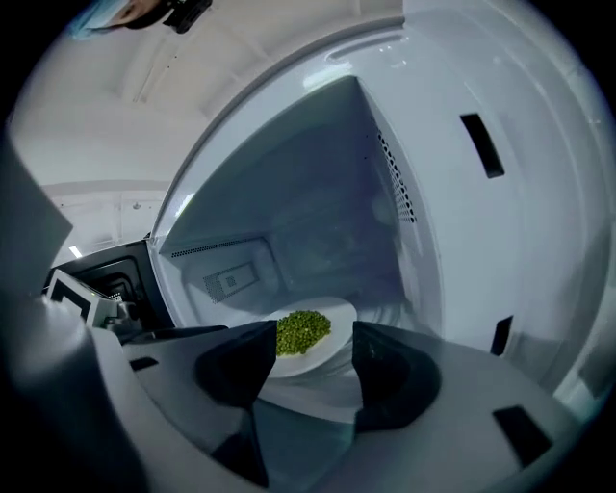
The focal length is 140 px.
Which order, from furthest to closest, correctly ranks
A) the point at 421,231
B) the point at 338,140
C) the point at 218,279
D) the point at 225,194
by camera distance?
the point at 218,279, the point at 225,194, the point at 338,140, the point at 421,231

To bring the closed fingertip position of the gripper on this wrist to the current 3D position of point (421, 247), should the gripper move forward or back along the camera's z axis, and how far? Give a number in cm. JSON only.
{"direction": "back", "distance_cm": 4.9}

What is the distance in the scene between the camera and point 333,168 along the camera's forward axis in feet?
0.42

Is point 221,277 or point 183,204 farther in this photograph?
point 221,277

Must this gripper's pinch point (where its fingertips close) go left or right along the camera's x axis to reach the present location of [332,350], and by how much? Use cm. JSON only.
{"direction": "right", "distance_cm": 2.8}

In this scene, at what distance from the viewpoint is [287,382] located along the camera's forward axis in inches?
4.20

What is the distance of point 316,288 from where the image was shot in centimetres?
35.9

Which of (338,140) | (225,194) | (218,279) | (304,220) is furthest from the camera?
(304,220)

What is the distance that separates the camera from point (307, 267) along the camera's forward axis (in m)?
0.37

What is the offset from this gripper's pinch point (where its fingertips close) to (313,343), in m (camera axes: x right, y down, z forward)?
(0.011, 0.048, 0.031)

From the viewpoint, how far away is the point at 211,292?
23.7 centimetres

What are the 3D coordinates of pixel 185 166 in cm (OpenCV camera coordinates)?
(-9.9, -6.5, 8.5)

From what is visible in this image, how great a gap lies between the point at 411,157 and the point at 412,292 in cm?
10.4

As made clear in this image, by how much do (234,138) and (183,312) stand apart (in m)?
0.24

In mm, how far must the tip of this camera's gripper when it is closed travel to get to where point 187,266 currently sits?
213

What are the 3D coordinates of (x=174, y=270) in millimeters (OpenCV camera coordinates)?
(-204, 34, 172)

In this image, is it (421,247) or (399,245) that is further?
(399,245)

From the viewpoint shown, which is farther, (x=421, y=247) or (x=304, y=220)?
(x=304, y=220)

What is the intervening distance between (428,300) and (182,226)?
21.0 centimetres

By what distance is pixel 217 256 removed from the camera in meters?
0.26

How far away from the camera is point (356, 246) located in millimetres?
313

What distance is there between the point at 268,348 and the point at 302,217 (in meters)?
0.29

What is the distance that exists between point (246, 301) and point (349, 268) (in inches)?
9.64

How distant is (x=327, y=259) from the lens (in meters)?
0.35

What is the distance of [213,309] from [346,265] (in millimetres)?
292

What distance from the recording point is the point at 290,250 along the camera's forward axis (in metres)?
0.38

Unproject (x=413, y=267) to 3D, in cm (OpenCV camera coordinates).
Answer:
(6.6, 1.2, 8.1)
